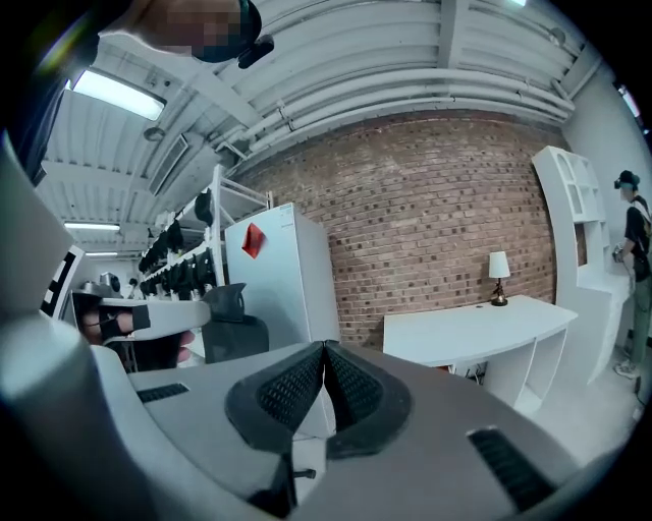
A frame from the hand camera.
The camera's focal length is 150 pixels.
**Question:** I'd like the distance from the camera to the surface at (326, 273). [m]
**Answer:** About 1.07 metres

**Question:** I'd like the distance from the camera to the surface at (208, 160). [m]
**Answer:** About 1.27 metres

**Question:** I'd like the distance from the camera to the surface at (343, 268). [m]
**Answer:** About 1.24 metres

